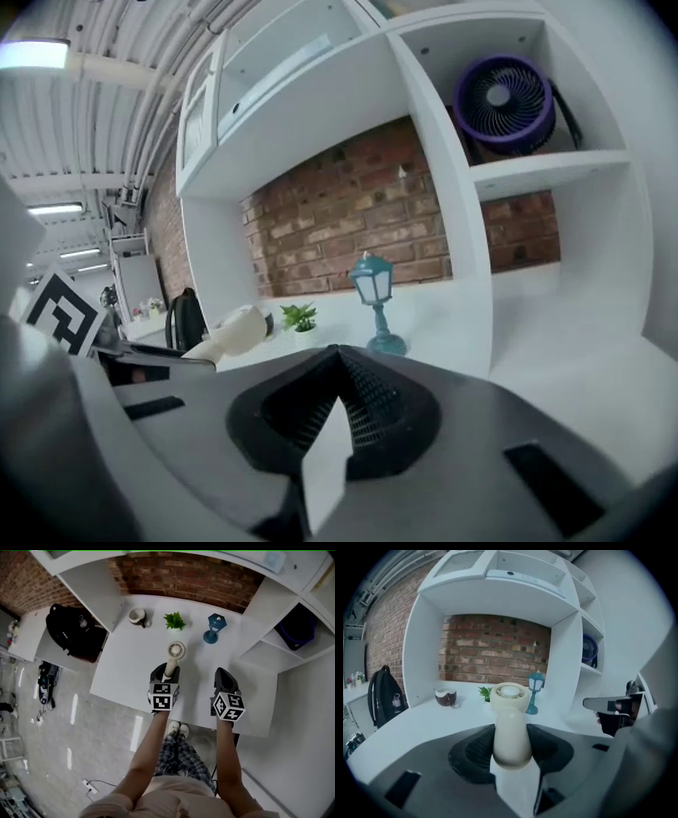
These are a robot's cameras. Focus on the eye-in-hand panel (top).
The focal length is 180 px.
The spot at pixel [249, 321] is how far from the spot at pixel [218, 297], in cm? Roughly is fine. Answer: roughly 48 centimetres
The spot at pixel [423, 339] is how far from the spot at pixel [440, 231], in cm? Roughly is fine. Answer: roughly 30 centimetres
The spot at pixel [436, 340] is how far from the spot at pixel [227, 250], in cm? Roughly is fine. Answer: roughly 72 centimetres
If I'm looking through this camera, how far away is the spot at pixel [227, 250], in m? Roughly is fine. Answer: roughly 0.61 metres
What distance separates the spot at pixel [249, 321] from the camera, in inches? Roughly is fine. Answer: roughly 8 inches
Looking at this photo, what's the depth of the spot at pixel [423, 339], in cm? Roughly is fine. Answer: roughly 32 centimetres
